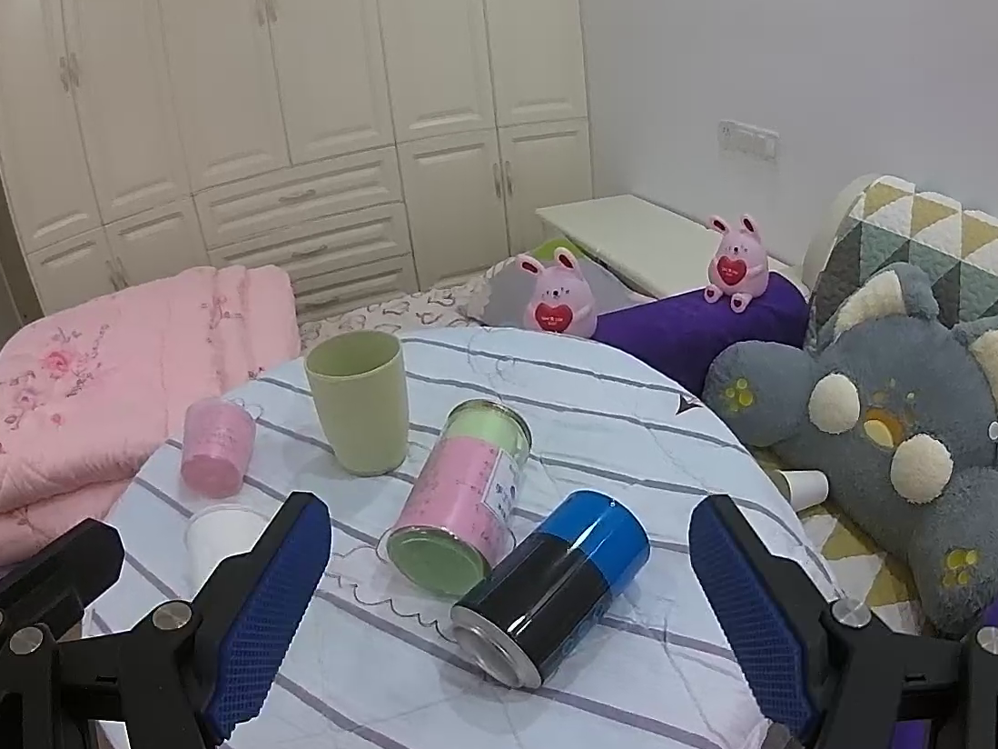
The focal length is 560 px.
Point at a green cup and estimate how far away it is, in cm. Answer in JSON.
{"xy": [359, 400], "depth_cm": 40.6}
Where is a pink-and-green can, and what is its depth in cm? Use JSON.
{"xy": [465, 509], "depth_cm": 32.5}
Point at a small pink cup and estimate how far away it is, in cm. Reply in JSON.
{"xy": [218, 445], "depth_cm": 41.8}
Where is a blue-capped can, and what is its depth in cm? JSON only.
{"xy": [554, 584], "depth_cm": 27.4}
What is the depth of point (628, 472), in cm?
42.2
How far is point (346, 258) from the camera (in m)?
2.098
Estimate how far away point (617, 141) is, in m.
2.002
